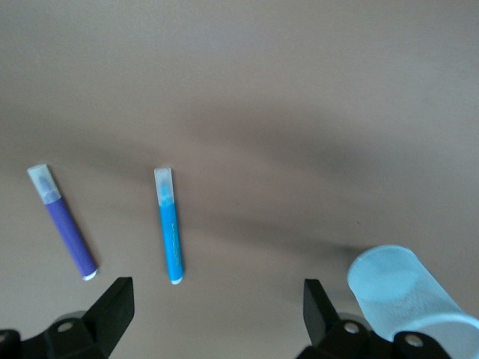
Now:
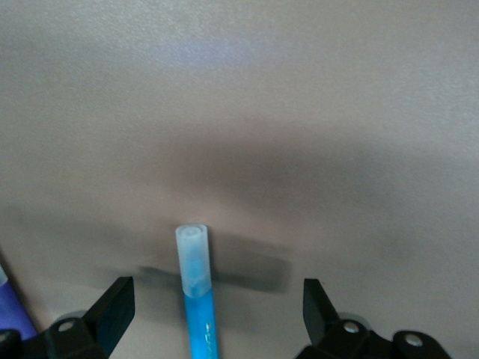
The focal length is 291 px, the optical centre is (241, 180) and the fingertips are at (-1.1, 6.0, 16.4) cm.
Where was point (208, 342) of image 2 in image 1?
[172, 233]
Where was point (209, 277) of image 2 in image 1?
[172, 196]
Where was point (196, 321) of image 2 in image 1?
[166, 220]
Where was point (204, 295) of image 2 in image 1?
[170, 205]
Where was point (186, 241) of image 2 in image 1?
[159, 175]
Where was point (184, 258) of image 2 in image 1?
[158, 184]
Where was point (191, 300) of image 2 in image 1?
[162, 208]
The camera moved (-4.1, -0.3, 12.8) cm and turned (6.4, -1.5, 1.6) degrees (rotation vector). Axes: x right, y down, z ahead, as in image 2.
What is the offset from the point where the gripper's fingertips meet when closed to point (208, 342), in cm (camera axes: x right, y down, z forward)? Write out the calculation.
Same point in image 1: (172, 233)
Lens distortion: small
Corrected for the turn = (172, 233) rotated by (-6.4, 1.5, -1.6) degrees = (180, 269)
Shift in y = 269 − 342 = -73 px
Pixels from centre = 269 − 180 = 89 px
Depth = (focal length × move down − pixels from centre × move ahead) / shift = (291 × (-0.3) − 89 × 12.8) / (-73) = (-87.3 − 1139.2) / (-73) = -1226.5 / (-73) = 16.8 cm
Right of the camera = (x − centre x) × depth / focal length = (208 − 241) × 16.8 / 291 = -1.9 cm
Down from the camera = (y − centre y) × depth / focal length = (342 − 180) × 16.8 / 291 = 9.4 cm
Offset = (right, down, depth) − fingertips = (-1.9, 9.4, 16.8) − (-1.1, 6.0, 16.4) = (-0.8, 3.4, 0.4) cm
Is that point where the fingertips would close? no
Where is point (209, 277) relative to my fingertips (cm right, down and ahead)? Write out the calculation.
Same point in image 1: (172, 196)
Lens distortion: small
Corrected for the turn = (172, 196) rotated by (-6.4, 1.5, -1.6) degrees = (180, 231)
Shift in y = 231 − 277 = -46 px
Pixels from centre = 231 − 180 = 51 px
Depth = (focal length × move down − pixels from centre × move ahead) / shift = (291 × (-0.3) − 51 × 12.8) / (-46) = (-87.3 − 652.8) / (-46) = -740.1 / (-46) = 16.1 cm
Right of the camera = (x − centre x) × depth / focal length = (209 − 241) × 16.1 / 291 = -1.8 cm
Down from the camera = (y − centre y) × depth / focal length = (277 − 180) × 16.1 / 291 = 5.4 cm
Offset = (right, down, depth) − fingertips = (-1.8, 5.4, 16.1) − (-1.1, 6.0, 16.4) = (-0.7, -0.6, -0.3) cm
Is that point where the fingertips would close? yes
